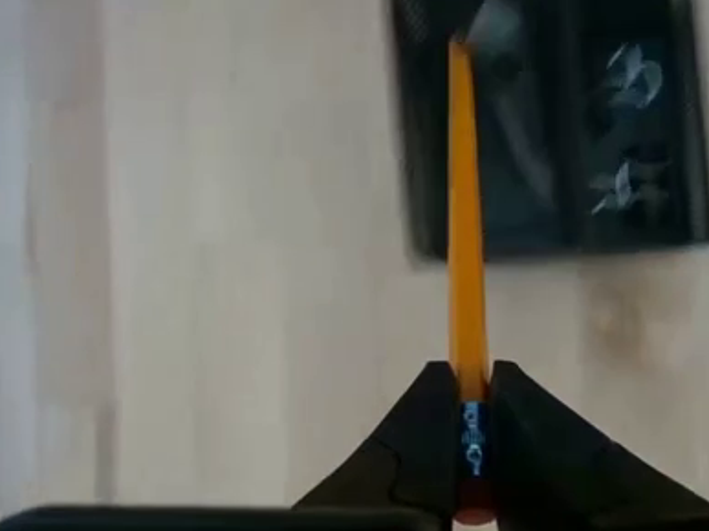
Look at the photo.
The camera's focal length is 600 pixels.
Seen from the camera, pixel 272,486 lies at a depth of 28.8 centimeters.
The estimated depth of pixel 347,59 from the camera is 28.7 centimeters.
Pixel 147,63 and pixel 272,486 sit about 22.3 centimeters from each other.
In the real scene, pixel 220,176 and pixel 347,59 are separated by 8.4 centimeters, point to point.
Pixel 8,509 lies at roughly 32.9 centimeters from the camera.
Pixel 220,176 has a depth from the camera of 30.3 centimeters.
